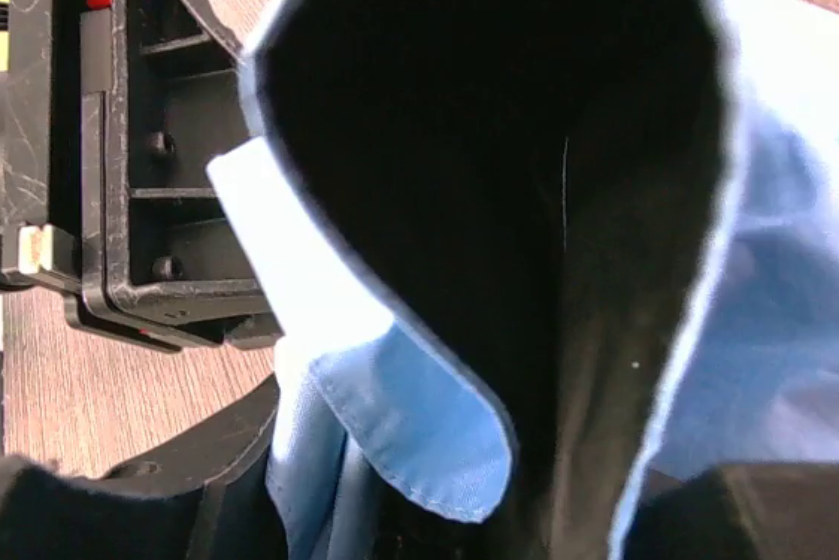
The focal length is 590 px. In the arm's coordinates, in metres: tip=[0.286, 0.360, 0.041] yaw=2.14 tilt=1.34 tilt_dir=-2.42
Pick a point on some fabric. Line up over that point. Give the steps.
Fabric: pixel (771, 311)
Going straight down, the gripper lands at: (457, 395)
Error right in the picture ≈ 0.084 m
Error up in the picture ≈ 0.008 m
Picture right, in the arm's axes = (cos(yaw), sin(yaw)) = (cos(2.14), sin(2.14)) = (-0.539, 0.842)
Picture up, in the arm's axes = (-sin(yaw), cos(yaw)) = (-0.842, -0.539)
Move = error right × picture right + error up × picture up = 0.084 × (-0.539, 0.842) + 0.008 × (-0.842, -0.539) = (-0.052, 0.066) m
Target = tip + move = (0.286, 0.360) + (-0.052, 0.066) = (0.234, 0.426) m
Distance to move = √((-0.052)² + 0.066²) = 0.084 m
Lined up to begin with (within 0.02 m)? 0.084 ≥ 0.02, so no
